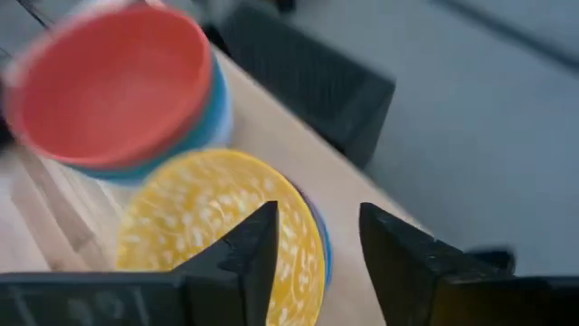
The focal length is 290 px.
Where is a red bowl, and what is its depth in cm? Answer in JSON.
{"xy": [114, 81], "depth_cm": 26.2}
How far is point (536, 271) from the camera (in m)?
1.051
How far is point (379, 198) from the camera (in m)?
0.274
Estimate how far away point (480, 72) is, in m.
1.342
